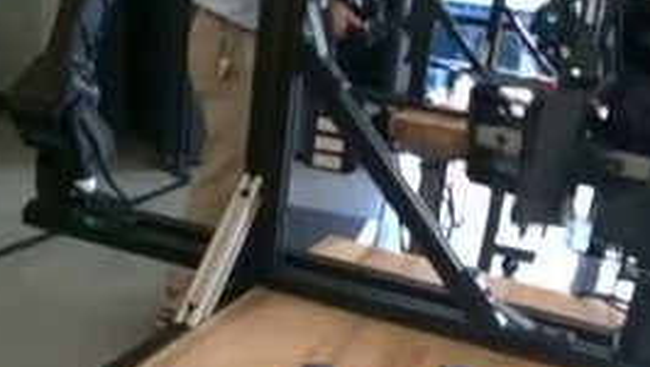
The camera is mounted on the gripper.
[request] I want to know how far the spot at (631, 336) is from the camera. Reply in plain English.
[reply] From the lens, the spot at (631, 336) is about 63.5 cm away.
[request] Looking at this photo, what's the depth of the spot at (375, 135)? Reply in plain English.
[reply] The z-distance from the camera to the spot at (375, 135) is 70.6 cm.
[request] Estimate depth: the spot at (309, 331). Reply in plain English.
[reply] The depth at the spot at (309, 331) is 68.3 cm.
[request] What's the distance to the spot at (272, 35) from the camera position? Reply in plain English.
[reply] The depth at the spot at (272, 35) is 70.7 cm.
